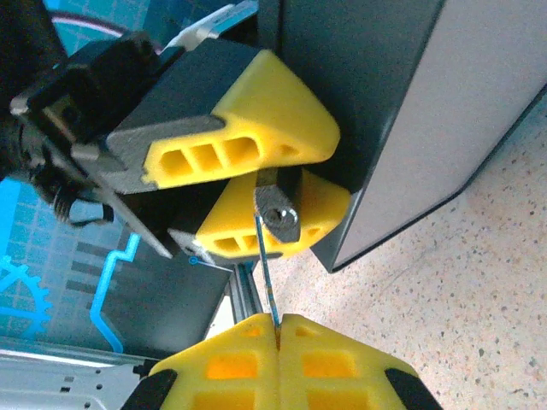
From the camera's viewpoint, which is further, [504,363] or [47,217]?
[47,217]

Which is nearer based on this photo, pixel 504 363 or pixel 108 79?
pixel 108 79

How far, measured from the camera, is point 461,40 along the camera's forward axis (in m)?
0.09

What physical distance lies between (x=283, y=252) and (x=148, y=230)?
58 mm

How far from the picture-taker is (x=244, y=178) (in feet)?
0.45

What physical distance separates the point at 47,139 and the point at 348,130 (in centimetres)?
10.4

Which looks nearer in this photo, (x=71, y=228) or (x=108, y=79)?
(x=108, y=79)

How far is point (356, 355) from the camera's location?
68mm

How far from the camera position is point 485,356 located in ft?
0.62

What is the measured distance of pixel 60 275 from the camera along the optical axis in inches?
24.53

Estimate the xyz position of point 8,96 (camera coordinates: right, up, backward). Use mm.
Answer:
(-124, 52, -155)

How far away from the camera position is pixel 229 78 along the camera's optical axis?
10.4 cm

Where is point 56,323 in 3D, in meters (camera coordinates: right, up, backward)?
(-0.432, -0.228, -0.657)

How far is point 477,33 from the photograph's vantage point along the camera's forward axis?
93mm

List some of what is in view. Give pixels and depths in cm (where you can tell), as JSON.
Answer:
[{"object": "padlock", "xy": [279, 213], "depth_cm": 11.6}, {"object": "key", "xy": [266, 270]}]

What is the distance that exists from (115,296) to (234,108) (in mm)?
680

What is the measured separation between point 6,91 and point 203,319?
656 millimetres

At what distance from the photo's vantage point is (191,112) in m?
0.10
